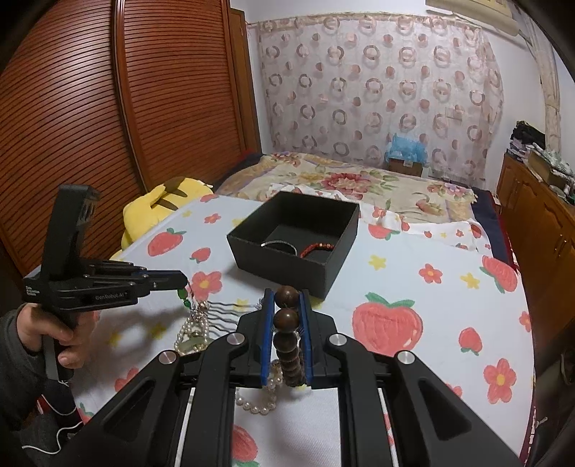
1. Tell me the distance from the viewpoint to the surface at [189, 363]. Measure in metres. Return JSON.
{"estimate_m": 0.069}
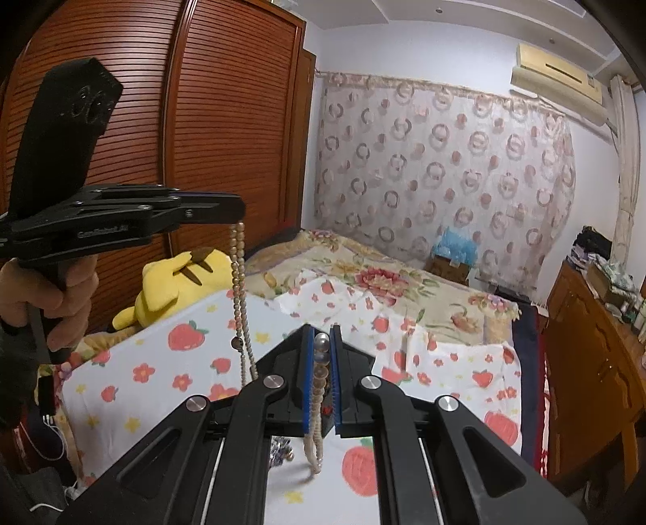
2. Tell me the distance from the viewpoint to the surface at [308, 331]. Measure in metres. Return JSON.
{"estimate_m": 0.114}
